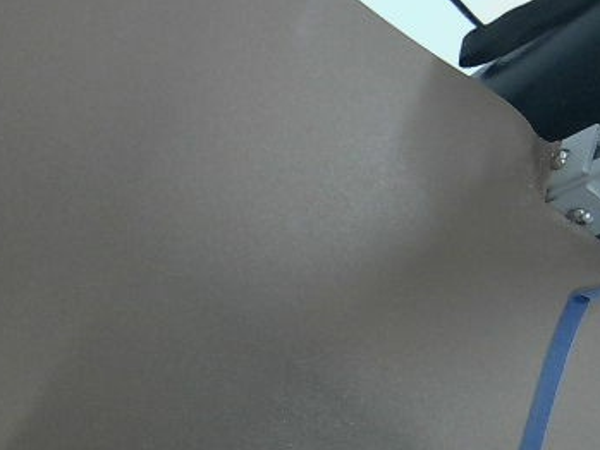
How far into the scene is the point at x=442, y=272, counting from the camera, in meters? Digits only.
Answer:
0.310
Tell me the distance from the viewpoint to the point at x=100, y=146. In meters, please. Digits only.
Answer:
0.259
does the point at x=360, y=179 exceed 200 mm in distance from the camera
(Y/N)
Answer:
Y
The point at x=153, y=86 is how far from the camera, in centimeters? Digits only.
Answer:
27.5
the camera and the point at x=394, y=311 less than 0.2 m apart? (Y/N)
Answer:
N
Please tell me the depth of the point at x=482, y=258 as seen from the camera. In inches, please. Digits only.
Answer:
12.7
